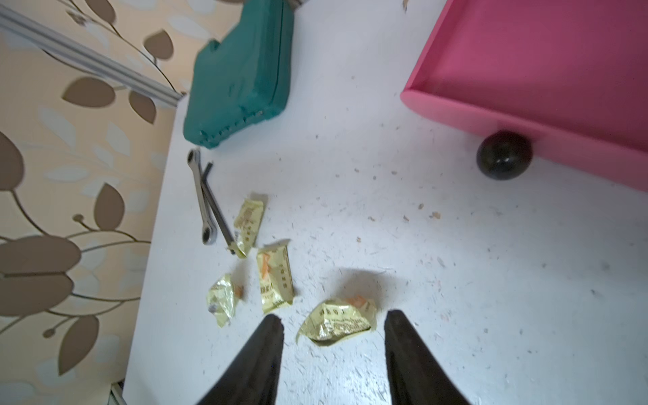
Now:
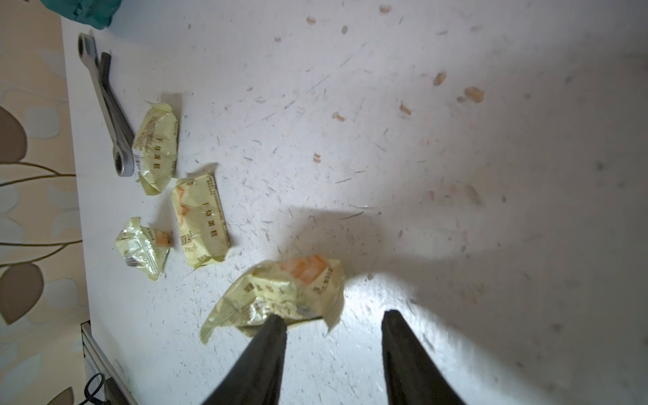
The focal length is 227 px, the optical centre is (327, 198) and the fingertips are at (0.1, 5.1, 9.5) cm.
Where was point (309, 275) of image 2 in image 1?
[358, 304]
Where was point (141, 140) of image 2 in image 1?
[241, 222]
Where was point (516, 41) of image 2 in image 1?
[451, 195]
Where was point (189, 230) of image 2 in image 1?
[271, 282]
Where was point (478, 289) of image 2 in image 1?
[448, 313]
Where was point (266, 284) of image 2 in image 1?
[334, 309]
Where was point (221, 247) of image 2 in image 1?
[289, 296]
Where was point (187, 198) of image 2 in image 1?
[271, 260]
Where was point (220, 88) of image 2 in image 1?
[297, 195]
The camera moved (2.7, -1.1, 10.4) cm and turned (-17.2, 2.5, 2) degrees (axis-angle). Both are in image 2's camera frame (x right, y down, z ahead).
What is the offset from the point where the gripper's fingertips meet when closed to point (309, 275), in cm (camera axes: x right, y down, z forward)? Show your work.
Match in image 1: (358, 304)
Lens distortion: small, but non-square pixels can throw off triangulation
Depth ≈ 10.1 cm
Right of the camera ≈ -0.8 cm
Down from the camera ≈ 3.2 cm
Offset = (right, down, depth) - fingertips = (-0.8, 3.2, 10.1) - (0.1, 5.1, 9.5) = (-0.9, -1.9, 0.6) cm
Between the fingers? maybe
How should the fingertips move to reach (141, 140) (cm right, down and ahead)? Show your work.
Match in image 1: (241, 222)
Lens distortion: small
With the camera's turn undone = (241, 222) rotated by (17.2, -2.5, -2) degrees = (228, 156)
Disparity in x = 228 - 141 = 87 px
Pixels from centre = 228 - 327 = -99 px
Depth = (focal length * move right - pixels from centre * move ahead) / disparity = (227 * 2.7 - (-99) * 10.4) / 87 = (612.9 - (-1029.6)) / 87 = 1642.5 / 87 = 18.9 cm
Right of the camera ≈ -15.5 cm
Down from the camera ≈ -4.5 cm
Offset = (right, down, depth) - fingertips = (-15.5, -4.5, 18.9) - (0.1, 5.1, 9.5) = (-15.6, -9.6, 9.4) cm
Between the fingers? no
